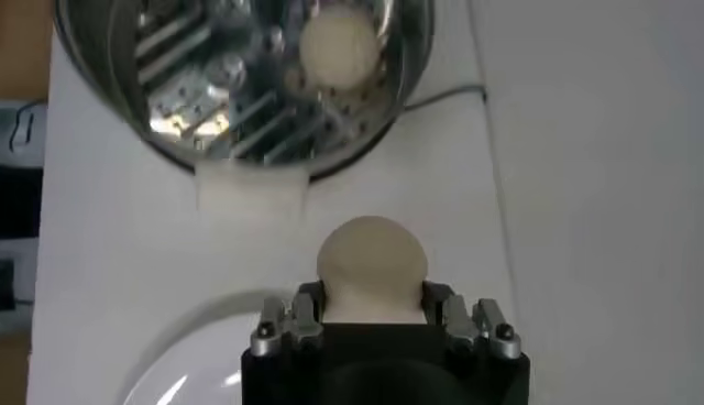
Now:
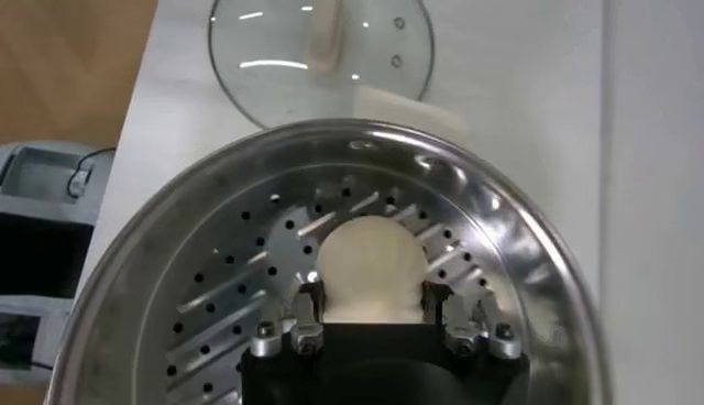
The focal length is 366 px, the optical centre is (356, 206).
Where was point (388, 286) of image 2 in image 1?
moved
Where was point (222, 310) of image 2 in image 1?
[166, 18]
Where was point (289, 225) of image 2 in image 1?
out of view
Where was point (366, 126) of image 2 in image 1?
out of view
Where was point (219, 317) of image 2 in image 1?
[164, 23]
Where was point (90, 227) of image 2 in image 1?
[43, 169]
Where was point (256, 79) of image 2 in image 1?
out of view
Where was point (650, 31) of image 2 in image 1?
out of view
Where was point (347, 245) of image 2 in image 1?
moved
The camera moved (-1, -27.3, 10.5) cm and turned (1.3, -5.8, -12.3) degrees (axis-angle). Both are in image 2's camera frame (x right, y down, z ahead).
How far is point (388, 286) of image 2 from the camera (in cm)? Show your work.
Same point in image 1: it moved, so can't triangulate
Depth by eye ≈ 22.3 cm
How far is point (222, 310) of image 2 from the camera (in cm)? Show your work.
Same point in image 1: (166, 18)
Lens distortion: small
With the camera's turn undone = (166, 18) rotated by (-1.3, 5.8, 12.3) degrees = (253, 5)
Disparity in y = 5 - 310 = -305 px
Pixels from centre = 5 - 206 = -201 px
Depth = (focal length * move down - pixels from centre * move ahead) / disparity = (366 * (-27.3) - (-201) * 10.5) / (-305) = (-9991.8 - (-2110.5)) / (-305) = -7881.3 / (-305) = 25.8 cm
